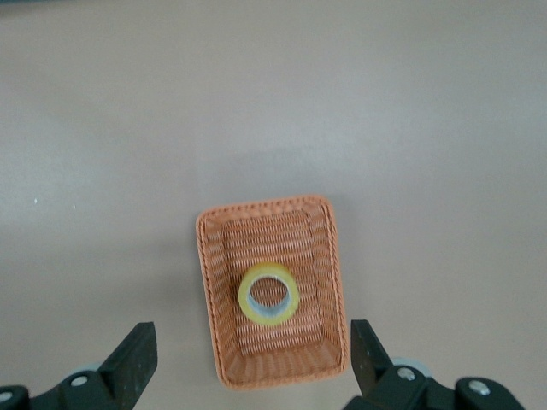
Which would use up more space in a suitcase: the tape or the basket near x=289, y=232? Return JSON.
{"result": "the basket"}
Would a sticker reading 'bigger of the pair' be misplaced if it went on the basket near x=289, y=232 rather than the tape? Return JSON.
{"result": "no"}
